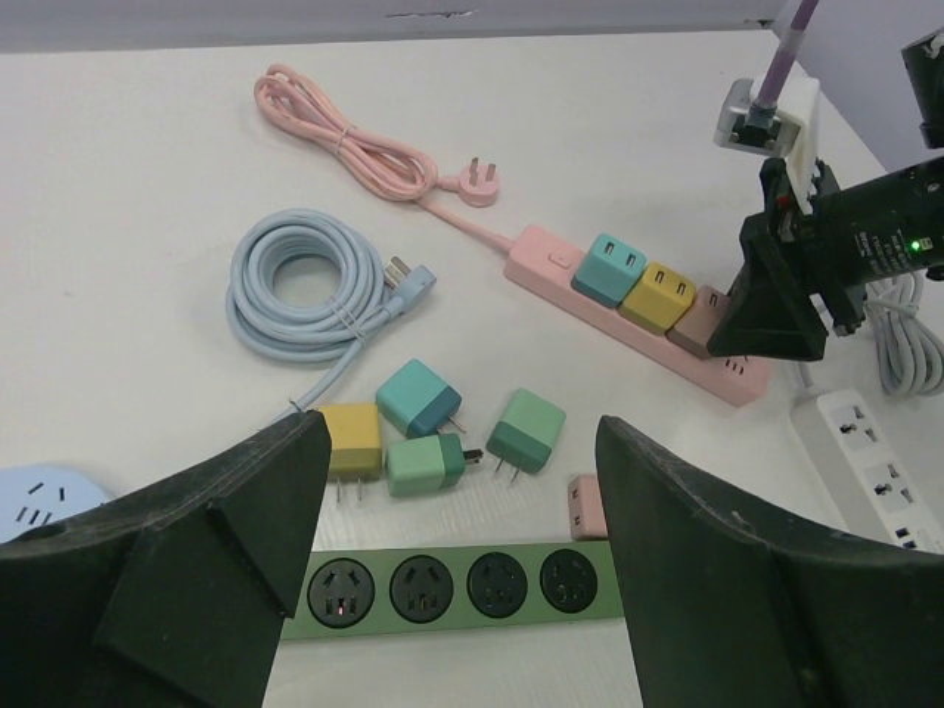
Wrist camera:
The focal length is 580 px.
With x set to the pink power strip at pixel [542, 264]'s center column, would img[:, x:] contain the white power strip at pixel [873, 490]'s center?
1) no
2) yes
2)
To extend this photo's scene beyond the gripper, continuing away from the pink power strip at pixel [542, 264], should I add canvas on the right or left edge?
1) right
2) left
2)
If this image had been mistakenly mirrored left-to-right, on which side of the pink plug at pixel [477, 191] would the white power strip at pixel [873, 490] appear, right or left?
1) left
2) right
1)
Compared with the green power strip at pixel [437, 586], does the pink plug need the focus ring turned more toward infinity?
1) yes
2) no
1)
